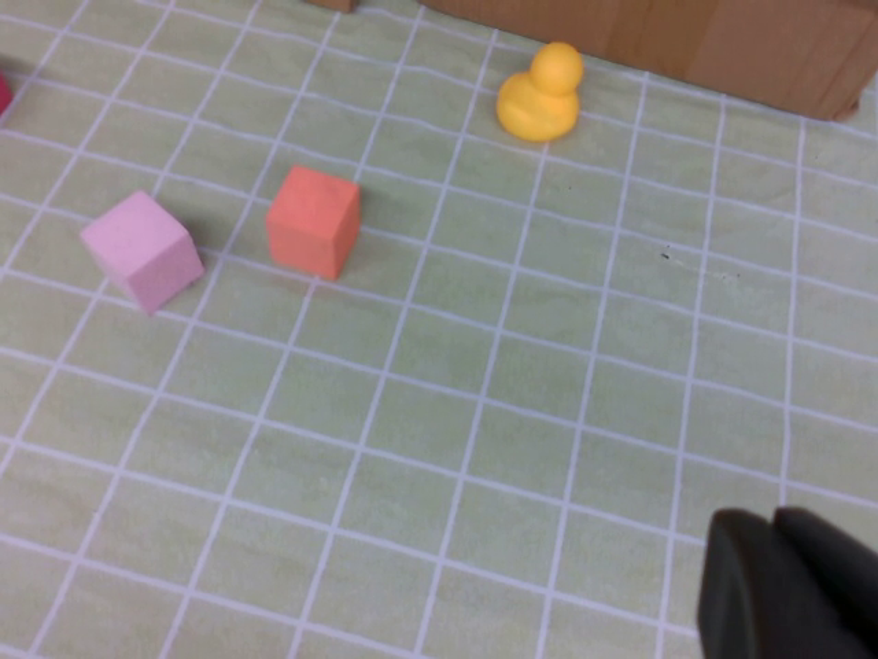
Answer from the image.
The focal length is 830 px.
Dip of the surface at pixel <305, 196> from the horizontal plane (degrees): 2
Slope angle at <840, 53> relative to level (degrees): 85
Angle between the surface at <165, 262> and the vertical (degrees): 3
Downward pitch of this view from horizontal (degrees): 59
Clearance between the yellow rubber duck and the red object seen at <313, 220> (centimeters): 11.0
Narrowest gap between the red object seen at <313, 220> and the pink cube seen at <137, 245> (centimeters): 3.3
